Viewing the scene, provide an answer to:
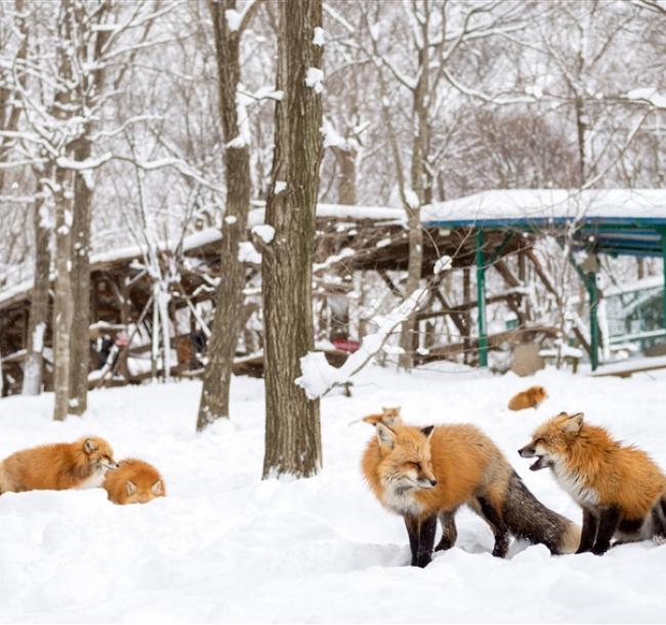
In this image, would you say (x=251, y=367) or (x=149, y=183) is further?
(x=149, y=183)

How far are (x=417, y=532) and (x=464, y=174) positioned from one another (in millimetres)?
29990

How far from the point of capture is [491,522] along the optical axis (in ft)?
16.3

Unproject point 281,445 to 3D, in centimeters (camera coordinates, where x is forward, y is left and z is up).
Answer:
(793, 55, -141)

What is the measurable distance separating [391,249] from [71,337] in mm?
9383

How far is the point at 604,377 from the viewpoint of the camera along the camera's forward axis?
53.2 feet

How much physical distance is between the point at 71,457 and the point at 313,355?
9.26 feet

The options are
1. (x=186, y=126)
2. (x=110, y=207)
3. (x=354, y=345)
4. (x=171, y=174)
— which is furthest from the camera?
(x=110, y=207)

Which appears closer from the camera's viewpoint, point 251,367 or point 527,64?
point 251,367

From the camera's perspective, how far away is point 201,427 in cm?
1331

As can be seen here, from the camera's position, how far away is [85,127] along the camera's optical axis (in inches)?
700

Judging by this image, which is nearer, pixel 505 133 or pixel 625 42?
pixel 625 42

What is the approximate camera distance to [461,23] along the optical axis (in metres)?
27.4

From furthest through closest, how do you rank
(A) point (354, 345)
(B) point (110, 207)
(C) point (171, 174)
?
1. (B) point (110, 207)
2. (C) point (171, 174)
3. (A) point (354, 345)

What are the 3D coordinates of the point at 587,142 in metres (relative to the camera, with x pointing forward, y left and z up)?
(30.17, -10.30, 6.86)

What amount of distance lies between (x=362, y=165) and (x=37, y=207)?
49.1 feet

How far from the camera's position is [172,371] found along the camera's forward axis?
86.9 ft

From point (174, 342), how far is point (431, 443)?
2312 cm

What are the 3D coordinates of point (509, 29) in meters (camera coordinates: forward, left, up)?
(24.23, -5.74, 9.20)

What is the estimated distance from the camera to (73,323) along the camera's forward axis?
18.2 m

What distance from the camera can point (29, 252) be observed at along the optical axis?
38.4 m

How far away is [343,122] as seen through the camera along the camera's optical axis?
103 feet

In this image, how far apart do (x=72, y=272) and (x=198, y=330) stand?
30.3 feet
